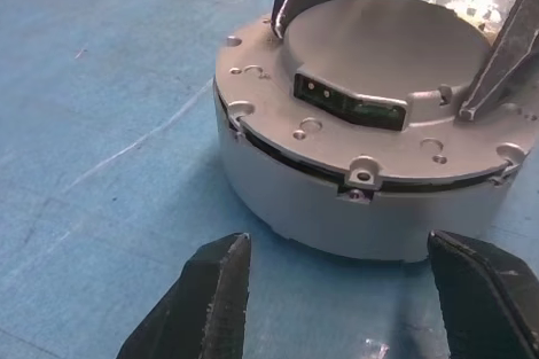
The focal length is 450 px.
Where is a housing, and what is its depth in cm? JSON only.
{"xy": [368, 209], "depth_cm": 10.1}
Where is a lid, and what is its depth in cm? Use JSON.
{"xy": [391, 34], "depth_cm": 11.7}
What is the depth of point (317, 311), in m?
0.113
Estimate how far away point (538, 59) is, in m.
0.099
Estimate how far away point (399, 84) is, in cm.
10.2
